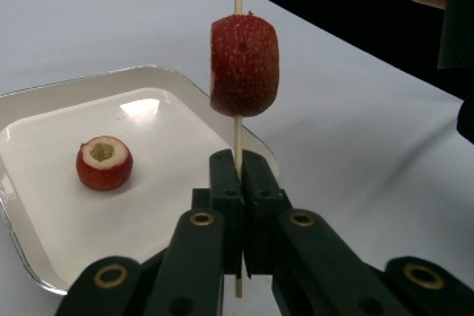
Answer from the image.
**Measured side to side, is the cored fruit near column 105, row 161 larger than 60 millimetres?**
Nope

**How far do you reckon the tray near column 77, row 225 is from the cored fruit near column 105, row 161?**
37 millimetres

